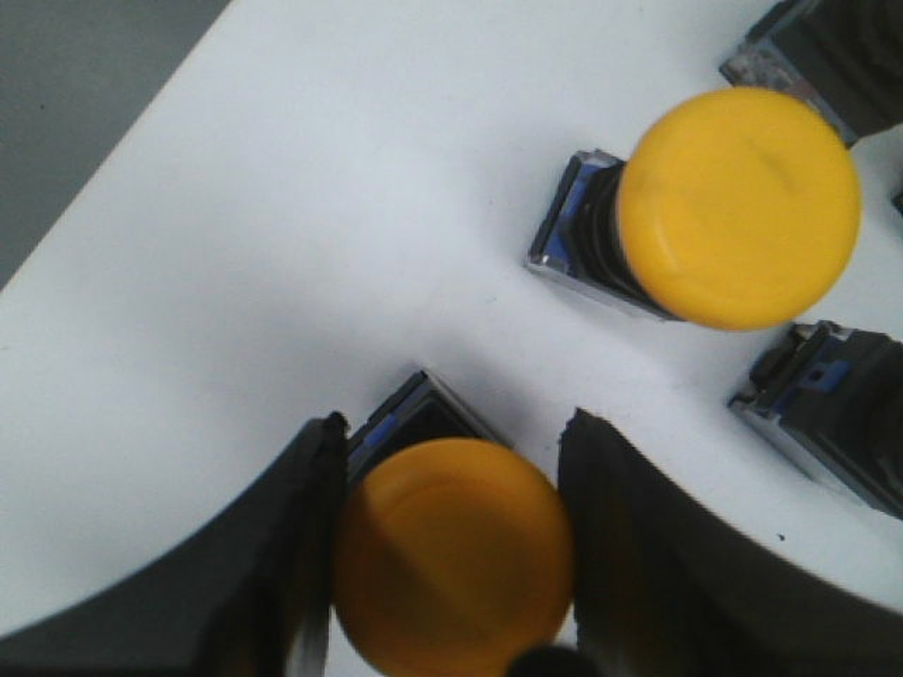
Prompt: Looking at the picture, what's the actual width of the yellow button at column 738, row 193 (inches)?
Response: 1.5 in.

